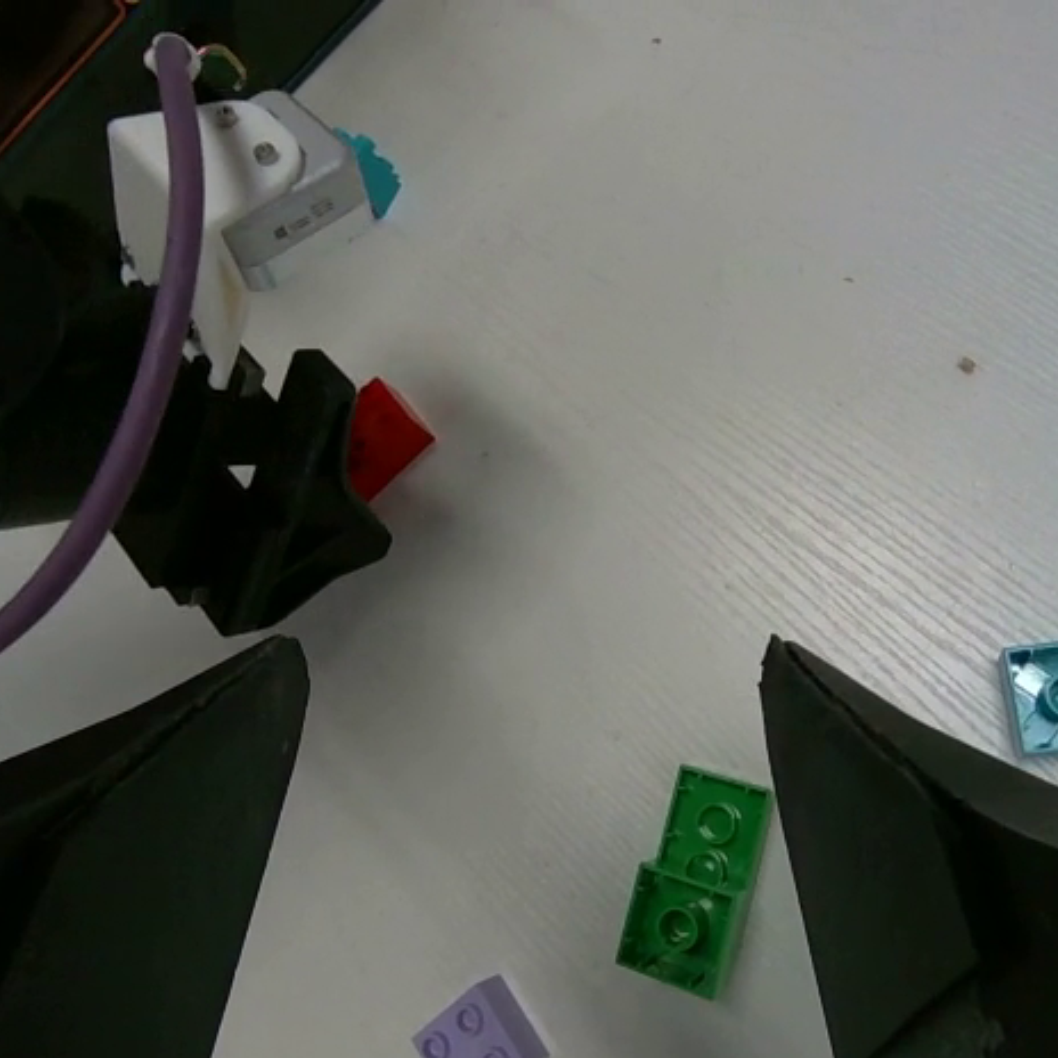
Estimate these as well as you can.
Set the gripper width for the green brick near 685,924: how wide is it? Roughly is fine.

Approximately 4 cm

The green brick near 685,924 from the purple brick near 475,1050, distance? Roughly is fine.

Approximately 8 cm

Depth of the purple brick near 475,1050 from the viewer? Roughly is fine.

Approximately 30 cm

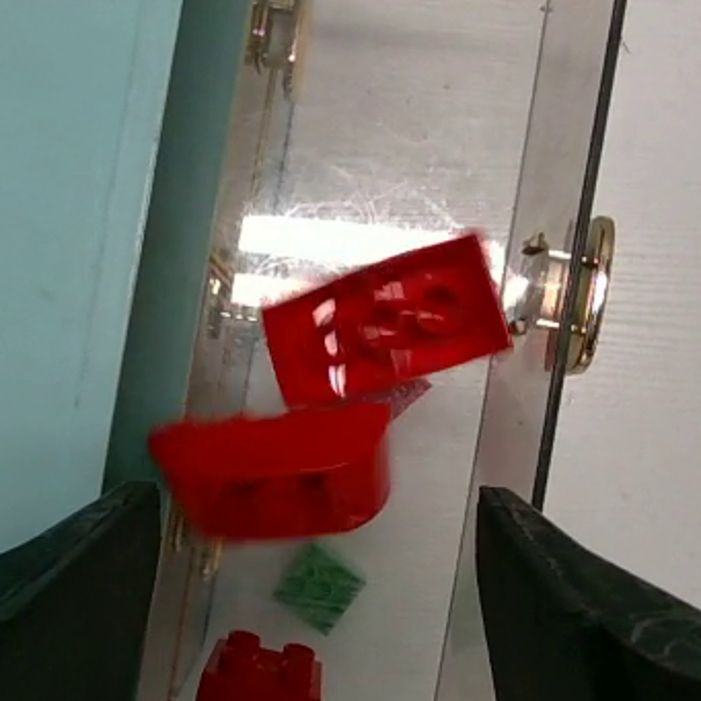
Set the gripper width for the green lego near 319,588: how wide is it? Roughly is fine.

Approximately 3 cm

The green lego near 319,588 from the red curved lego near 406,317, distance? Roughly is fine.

Approximately 22 cm

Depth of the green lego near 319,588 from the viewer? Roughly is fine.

Approximately 39 cm

